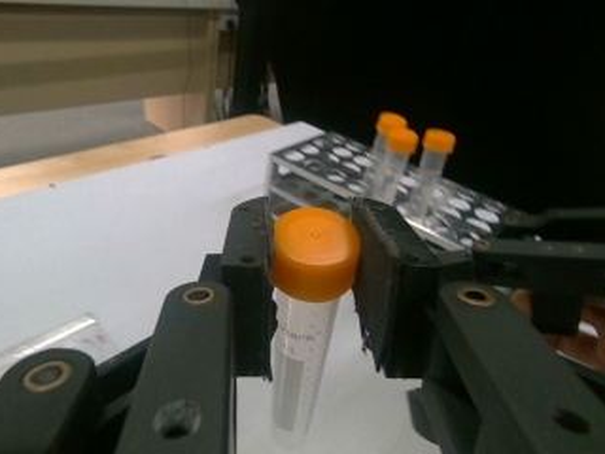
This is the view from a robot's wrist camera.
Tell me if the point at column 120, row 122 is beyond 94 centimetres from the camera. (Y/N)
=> Y.
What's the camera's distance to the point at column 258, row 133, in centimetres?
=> 65.9 centimetres.
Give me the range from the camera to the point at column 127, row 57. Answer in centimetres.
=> 149.3 centimetres.
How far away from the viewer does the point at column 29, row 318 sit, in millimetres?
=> 264 millimetres.
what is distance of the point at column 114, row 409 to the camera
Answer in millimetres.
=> 61 millimetres.
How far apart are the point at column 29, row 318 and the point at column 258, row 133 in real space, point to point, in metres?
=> 0.464 metres.
